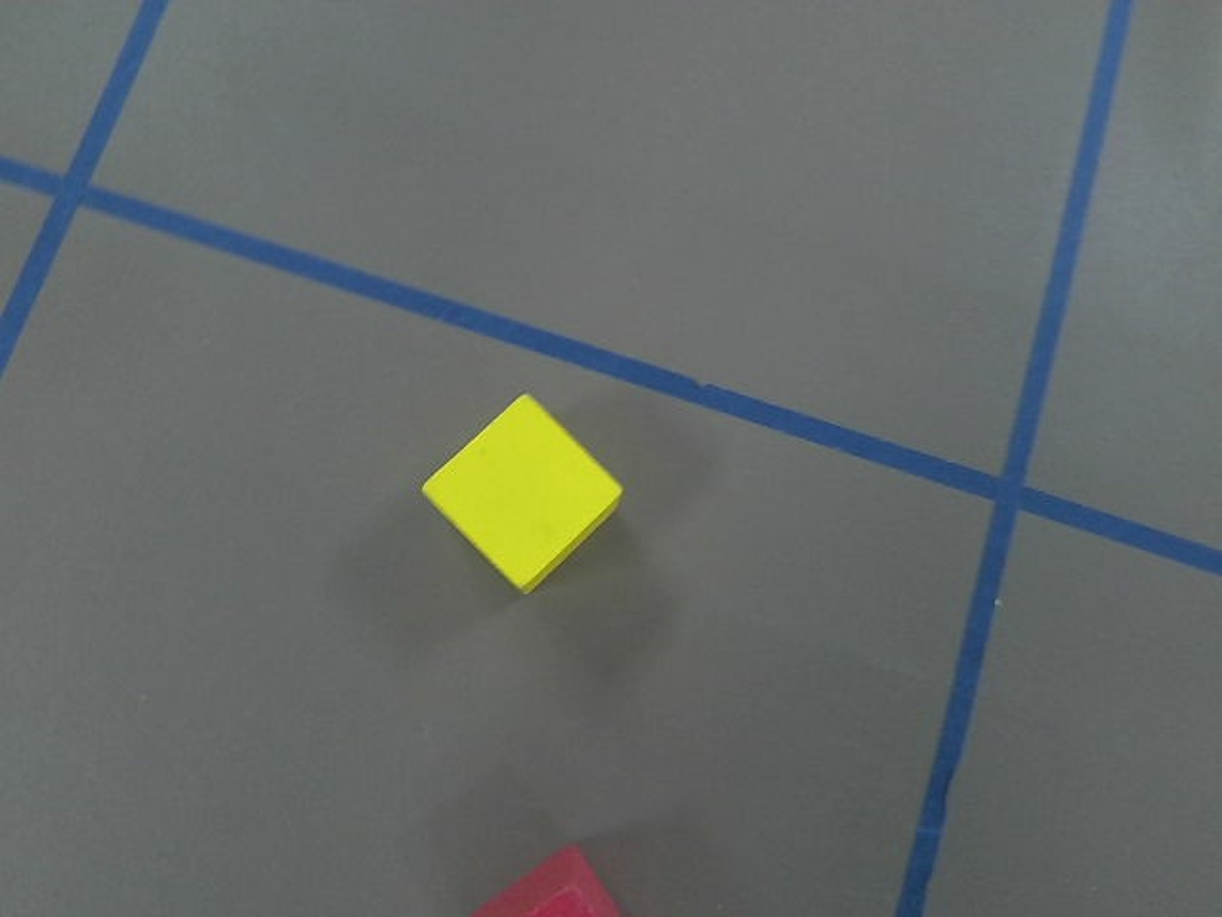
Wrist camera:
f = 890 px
Query: the yellow block located at [524, 491] how wide
Tell me briefly.
Result: I'd say 51 mm.
